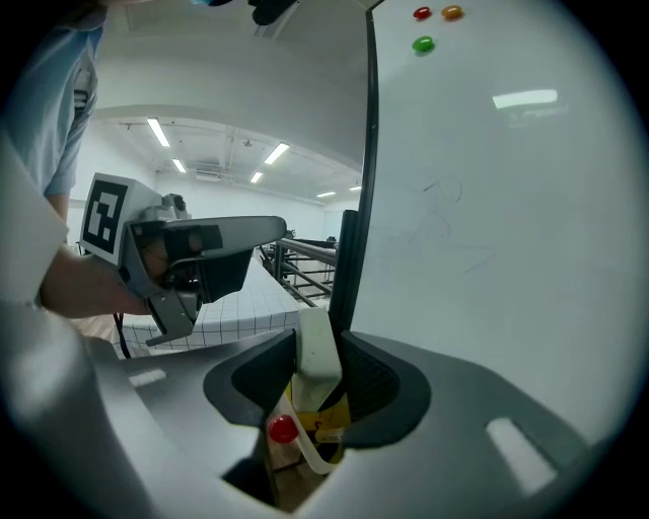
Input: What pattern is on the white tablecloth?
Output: A grid of dark lines
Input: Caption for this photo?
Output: A hand-held gripper holds a pale block beside a whiteboard with colored magnets.
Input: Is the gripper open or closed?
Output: The gripper is closed around a pale block-shaped object.
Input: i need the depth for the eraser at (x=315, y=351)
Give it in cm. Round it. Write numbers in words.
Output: nine centimetres
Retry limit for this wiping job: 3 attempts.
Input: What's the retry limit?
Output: The retry limit is 3 attempts.
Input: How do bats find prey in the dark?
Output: Many bats use echolocation, making calls and listening for the echoes.
